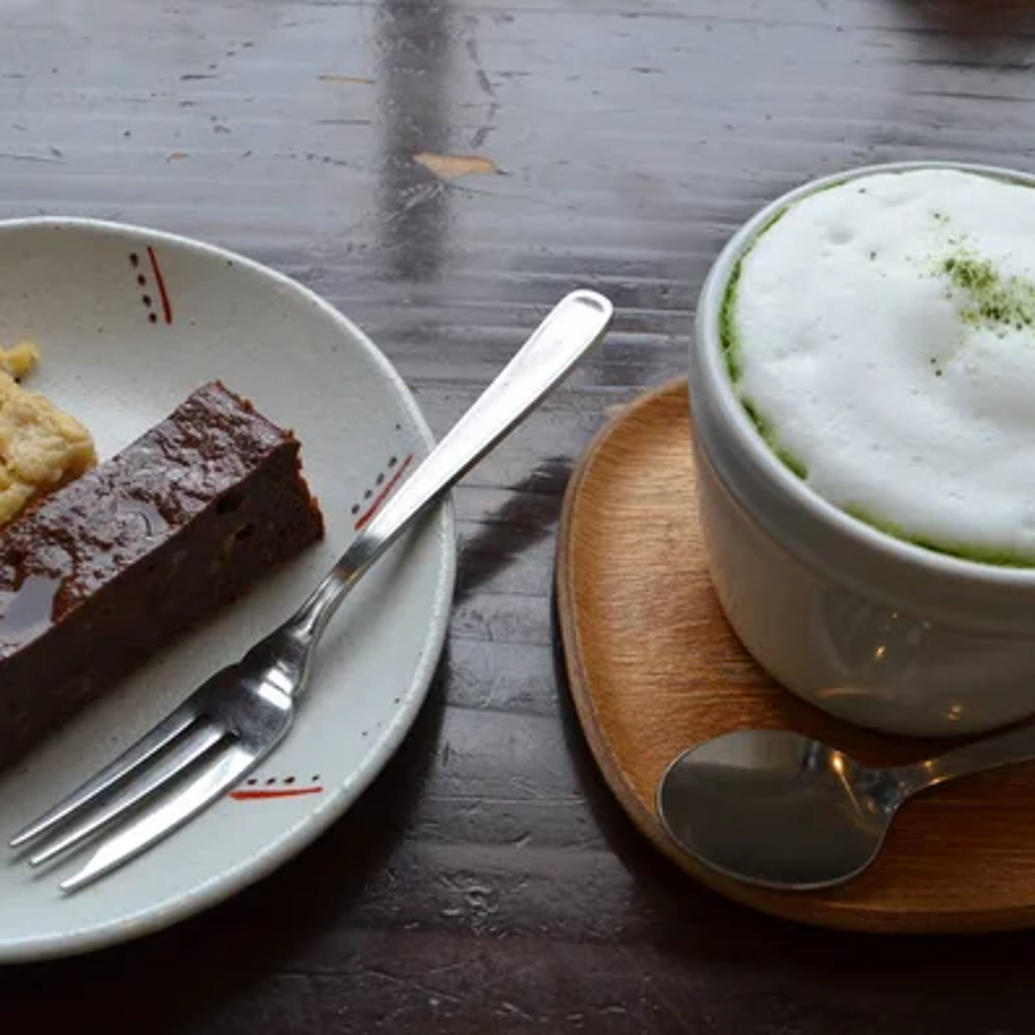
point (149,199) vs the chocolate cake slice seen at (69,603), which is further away Point (149,199).
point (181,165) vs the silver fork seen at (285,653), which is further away Point (181,165).
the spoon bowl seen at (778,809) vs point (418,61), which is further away Point (418,61).
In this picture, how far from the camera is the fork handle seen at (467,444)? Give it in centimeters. ~38.3 centimeters.
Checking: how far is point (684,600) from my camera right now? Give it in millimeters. ~370 millimeters.
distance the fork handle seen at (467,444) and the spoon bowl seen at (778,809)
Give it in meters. ~0.089 meters.
